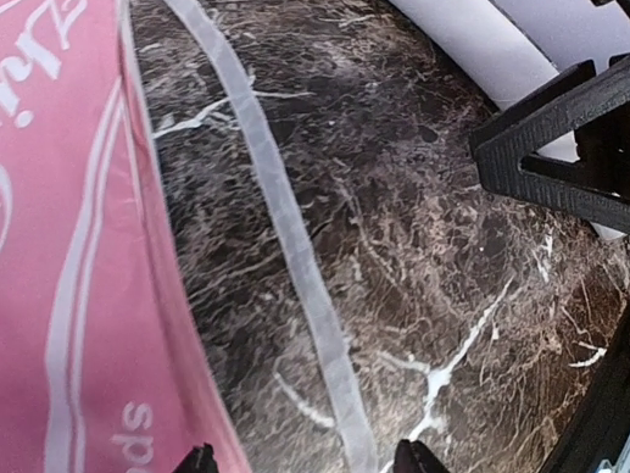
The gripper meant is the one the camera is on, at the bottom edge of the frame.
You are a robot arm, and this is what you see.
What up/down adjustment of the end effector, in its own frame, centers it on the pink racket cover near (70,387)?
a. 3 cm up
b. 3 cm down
b.
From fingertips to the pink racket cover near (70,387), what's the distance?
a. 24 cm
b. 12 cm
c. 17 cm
b.
